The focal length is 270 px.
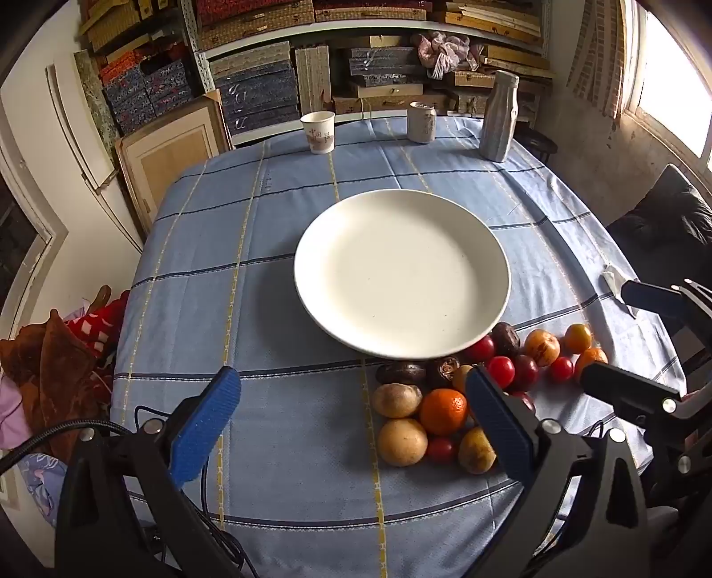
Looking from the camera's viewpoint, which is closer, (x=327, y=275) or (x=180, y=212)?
(x=327, y=275)

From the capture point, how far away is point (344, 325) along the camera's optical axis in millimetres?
290

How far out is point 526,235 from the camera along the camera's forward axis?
0.369m

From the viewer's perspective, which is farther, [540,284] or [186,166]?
[186,166]

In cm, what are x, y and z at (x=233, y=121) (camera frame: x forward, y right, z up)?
(112.3, -61.5, 89.4)

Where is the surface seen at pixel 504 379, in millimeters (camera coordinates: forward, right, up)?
(211, 138, -78)

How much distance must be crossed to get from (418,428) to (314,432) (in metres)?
0.101

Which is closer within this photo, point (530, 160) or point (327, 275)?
point (327, 275)

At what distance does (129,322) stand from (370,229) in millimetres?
402

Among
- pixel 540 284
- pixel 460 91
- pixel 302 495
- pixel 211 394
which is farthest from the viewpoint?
pixel 460 91

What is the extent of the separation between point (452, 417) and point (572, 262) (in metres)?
0.322

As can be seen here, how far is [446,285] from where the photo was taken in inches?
12.56

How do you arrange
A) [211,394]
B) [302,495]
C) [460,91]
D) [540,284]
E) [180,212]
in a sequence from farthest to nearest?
[460,91]
[180,212]
[540,284]
[302,495]
[211,394]

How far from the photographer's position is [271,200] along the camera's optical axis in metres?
0.455

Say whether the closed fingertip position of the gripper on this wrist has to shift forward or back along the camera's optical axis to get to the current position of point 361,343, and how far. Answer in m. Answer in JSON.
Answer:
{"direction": "forward", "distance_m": 0.136}

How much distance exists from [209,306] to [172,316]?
6.3 cm

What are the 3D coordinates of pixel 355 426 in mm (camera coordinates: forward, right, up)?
(244, 3, -130)

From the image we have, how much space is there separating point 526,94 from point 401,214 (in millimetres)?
1611

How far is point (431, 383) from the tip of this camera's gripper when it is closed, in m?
0.152

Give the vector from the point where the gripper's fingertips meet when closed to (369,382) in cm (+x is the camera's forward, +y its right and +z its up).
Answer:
(13.9, 1.8, -5.7)

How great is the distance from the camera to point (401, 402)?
0.220 m

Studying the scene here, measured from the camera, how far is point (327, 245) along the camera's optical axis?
355 mm

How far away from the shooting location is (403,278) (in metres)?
0.328

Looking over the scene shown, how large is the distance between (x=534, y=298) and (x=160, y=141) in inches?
62.09

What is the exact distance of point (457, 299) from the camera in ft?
1.005

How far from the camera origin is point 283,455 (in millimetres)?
229

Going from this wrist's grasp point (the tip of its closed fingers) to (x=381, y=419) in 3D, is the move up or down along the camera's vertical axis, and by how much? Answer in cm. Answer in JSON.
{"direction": "down", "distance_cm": 8.8}
